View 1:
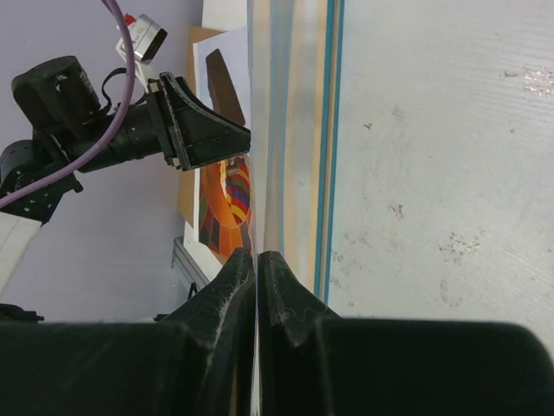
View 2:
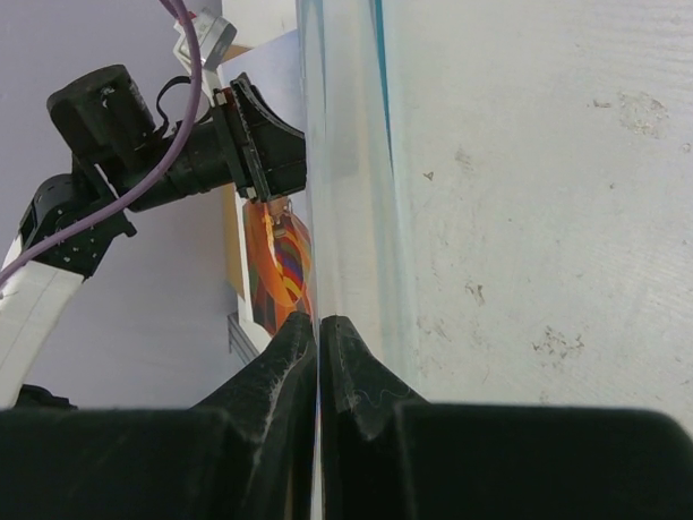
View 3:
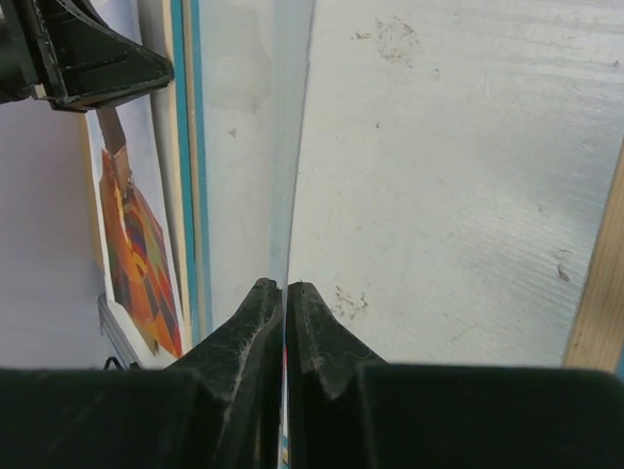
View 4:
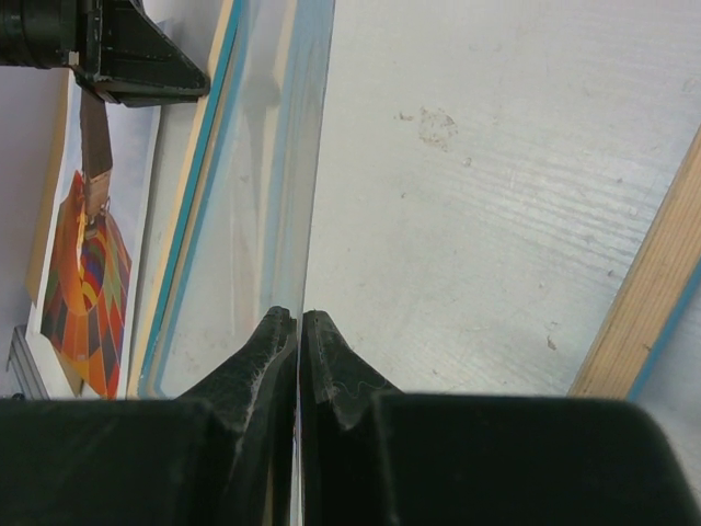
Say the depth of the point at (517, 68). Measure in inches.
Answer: 8.8 inches
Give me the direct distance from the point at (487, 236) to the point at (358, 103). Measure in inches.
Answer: 4.6 inches
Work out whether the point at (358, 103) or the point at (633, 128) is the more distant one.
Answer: the point at (358, 103)
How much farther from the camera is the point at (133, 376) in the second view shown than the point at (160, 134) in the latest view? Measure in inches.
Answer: 17.0 inches
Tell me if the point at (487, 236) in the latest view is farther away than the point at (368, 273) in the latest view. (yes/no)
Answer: no
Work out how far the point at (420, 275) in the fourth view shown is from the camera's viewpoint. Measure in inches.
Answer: 9.8 inches
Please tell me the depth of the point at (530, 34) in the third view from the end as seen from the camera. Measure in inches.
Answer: 11.1 inches
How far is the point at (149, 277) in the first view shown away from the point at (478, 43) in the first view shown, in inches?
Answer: 33.6 inches
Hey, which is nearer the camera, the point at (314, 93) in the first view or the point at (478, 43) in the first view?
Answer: the point at (478, 43) in the first view
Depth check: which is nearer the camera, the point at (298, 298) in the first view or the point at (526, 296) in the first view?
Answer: the point at (298, 298) in the first view
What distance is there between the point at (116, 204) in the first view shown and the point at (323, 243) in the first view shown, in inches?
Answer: 20.5 inches
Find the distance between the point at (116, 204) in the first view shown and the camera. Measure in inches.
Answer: 31.7 inches
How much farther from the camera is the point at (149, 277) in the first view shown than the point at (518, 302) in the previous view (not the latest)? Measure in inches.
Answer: 29.8 inches
